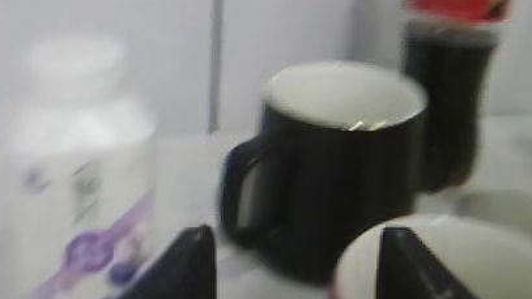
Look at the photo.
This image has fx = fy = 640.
How far should you strafe to line up with the red cup at [523, 282] in centimetres? Right 7.8 cm
Left of the end effector or right of it, where's the black mug? Right
How deep is the red cup at [523, 282] relative to the fingertips, in the gripper's pointing direction in centimetres? 8.0 cm
